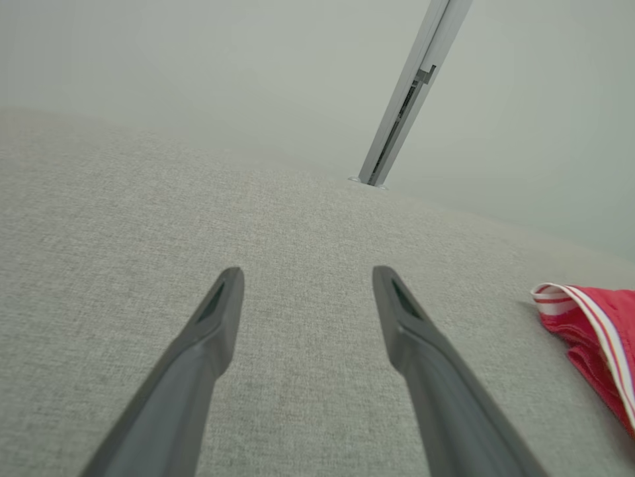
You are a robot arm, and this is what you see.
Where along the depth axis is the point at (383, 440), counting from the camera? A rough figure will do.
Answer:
6 inches
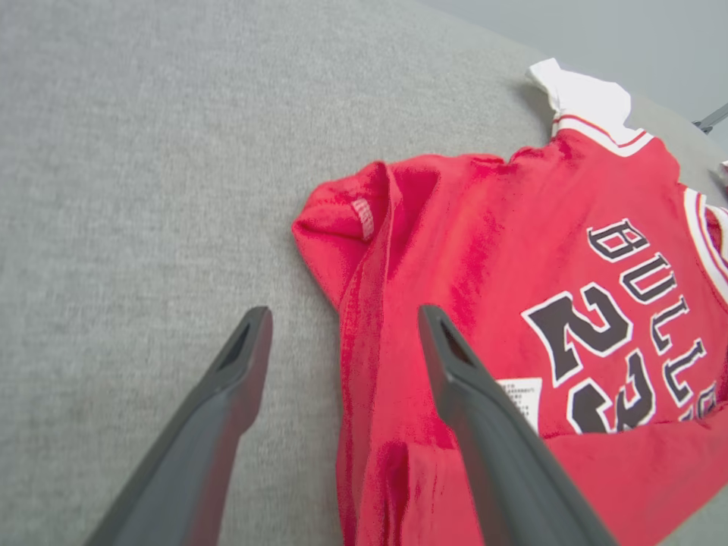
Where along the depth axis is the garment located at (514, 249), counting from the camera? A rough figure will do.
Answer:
8 inches
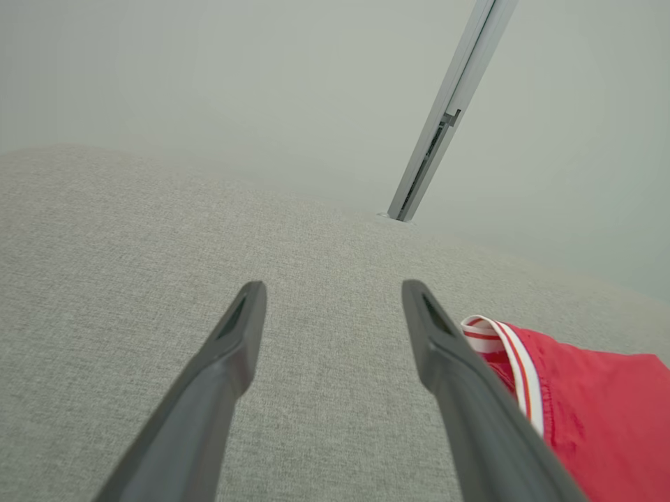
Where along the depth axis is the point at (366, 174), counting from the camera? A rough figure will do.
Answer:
32 inches
